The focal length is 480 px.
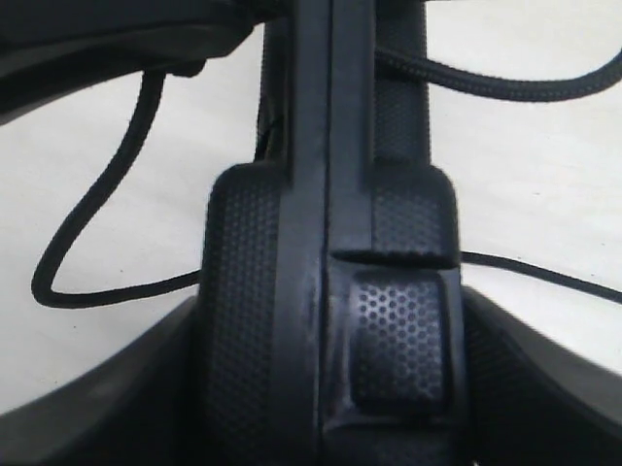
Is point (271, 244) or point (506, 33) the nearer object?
point (271, 244)

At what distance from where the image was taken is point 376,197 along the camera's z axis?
91 millimetres

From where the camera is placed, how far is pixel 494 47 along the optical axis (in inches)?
13.18

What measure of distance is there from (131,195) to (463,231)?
21.5 centimetres

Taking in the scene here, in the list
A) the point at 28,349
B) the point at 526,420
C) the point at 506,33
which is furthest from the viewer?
the point at 506,33

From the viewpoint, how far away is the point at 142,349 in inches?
3.49

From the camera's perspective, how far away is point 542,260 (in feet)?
0.992

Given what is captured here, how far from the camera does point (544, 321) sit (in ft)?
0.964

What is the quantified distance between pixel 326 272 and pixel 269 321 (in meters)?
0.013

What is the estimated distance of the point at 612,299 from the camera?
0.970ft

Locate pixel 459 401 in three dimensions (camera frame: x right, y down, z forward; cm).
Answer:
(2.6, 3.4, 8.5)

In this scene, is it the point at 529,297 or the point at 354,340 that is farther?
the point at 529,297

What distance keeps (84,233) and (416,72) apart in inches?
10.33

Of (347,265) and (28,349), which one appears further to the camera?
(28,349)

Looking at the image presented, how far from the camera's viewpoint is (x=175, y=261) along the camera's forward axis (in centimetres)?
30.3

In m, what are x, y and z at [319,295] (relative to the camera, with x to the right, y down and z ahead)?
(0.002, 0.016, 0.086)

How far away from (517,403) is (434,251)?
0.028 metres

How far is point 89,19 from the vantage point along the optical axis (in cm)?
9.2

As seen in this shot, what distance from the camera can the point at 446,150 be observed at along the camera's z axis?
1.045ft

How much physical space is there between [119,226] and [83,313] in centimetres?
5.7

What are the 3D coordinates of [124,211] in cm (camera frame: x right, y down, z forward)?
(-11.9, 0.2, 31.0)

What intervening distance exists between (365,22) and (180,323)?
0.073 m

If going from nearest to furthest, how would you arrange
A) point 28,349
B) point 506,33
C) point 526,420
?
point 526,420, point 28,349, point 506,33
